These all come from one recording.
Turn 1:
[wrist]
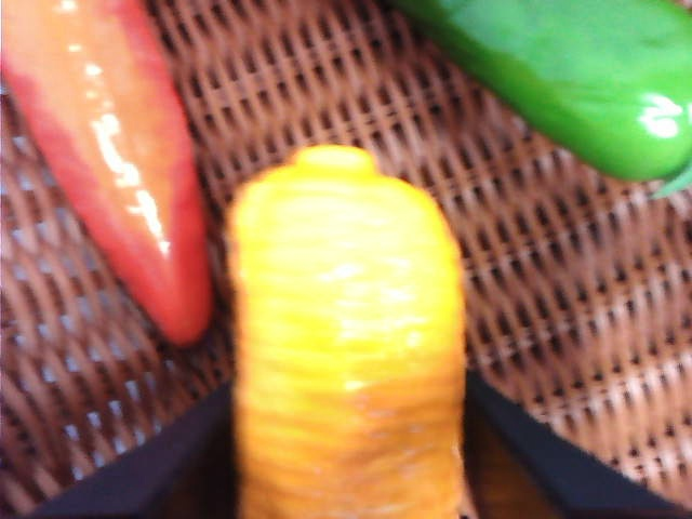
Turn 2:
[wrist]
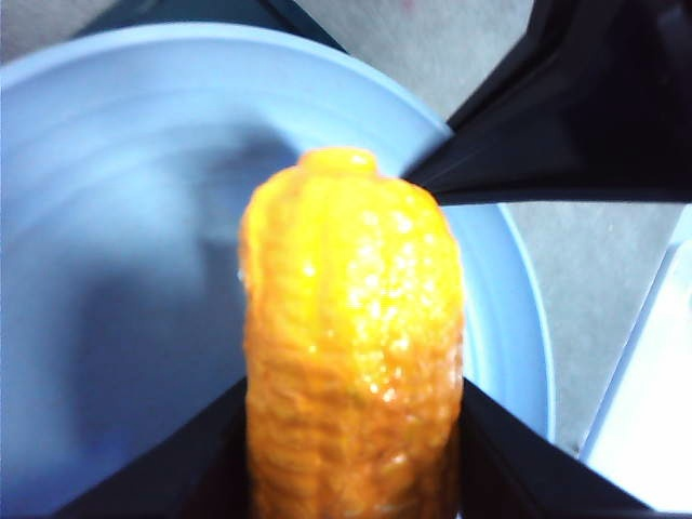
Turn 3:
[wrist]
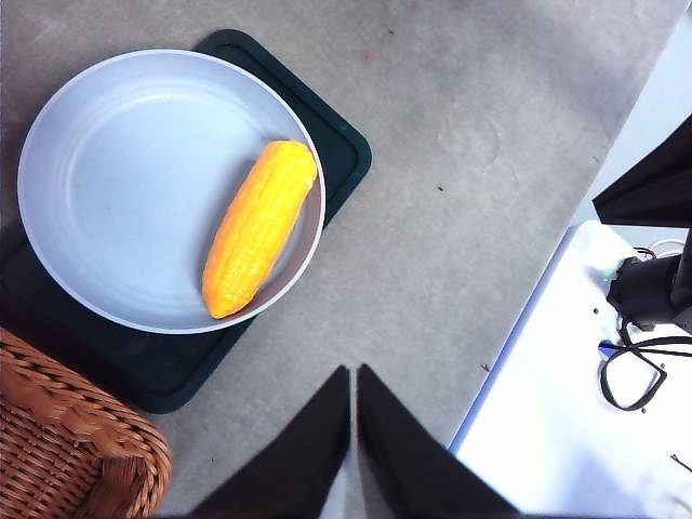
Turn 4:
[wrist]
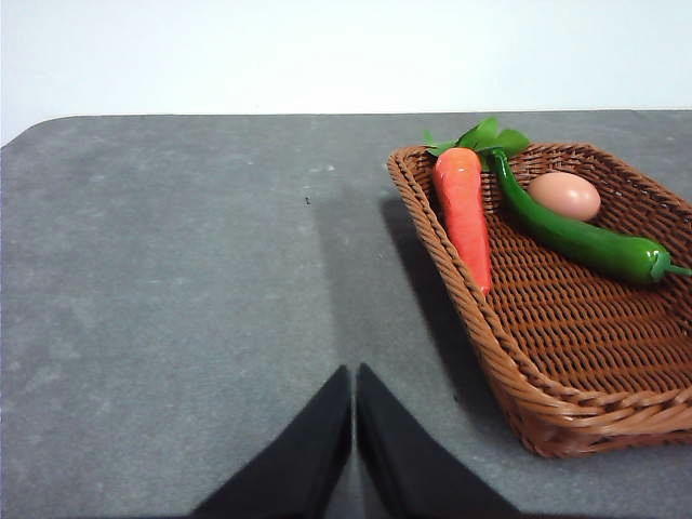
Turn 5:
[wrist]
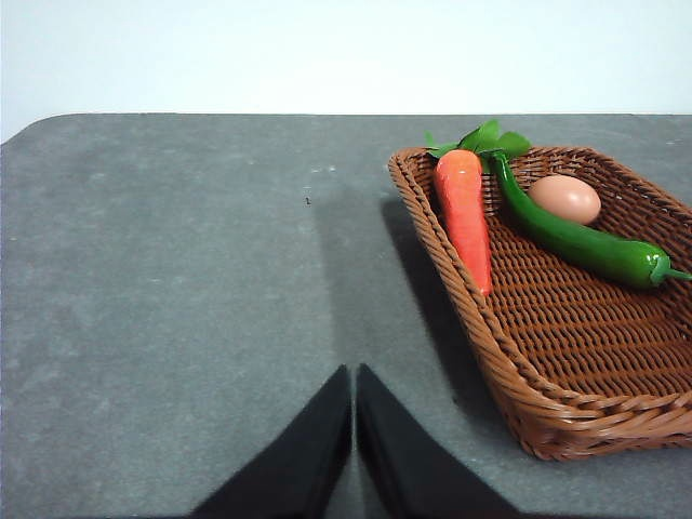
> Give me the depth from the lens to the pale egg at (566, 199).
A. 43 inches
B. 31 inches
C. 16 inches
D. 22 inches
C
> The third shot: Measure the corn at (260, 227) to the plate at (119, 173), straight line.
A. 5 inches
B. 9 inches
A
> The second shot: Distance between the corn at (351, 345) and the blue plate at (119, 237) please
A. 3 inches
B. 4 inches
B
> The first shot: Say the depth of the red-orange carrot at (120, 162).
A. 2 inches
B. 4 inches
B
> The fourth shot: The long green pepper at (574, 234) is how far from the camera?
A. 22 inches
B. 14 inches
B
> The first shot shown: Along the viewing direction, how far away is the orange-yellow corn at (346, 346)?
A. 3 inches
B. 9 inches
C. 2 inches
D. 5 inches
A
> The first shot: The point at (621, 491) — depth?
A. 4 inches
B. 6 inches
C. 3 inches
C
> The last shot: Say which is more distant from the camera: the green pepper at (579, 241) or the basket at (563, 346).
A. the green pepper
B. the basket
A
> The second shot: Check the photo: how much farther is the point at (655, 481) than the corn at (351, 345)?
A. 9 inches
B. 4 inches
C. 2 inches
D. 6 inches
A
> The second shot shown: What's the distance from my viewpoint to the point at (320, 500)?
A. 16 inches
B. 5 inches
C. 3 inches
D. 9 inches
C
